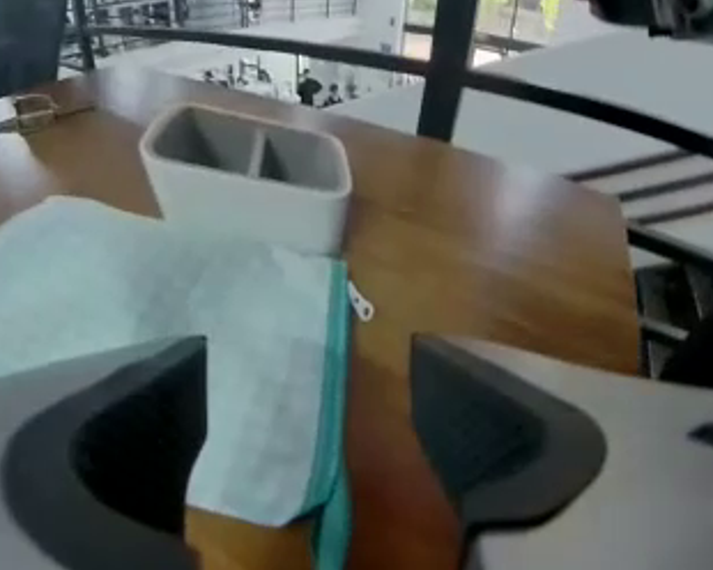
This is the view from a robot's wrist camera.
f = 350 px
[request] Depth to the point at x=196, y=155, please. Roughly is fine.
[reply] 23 centimeters
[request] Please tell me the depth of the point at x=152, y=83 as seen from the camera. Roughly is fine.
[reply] 50 centimeters
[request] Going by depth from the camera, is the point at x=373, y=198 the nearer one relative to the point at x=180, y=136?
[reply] no
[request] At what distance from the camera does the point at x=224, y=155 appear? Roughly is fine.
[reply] 24 centimeters
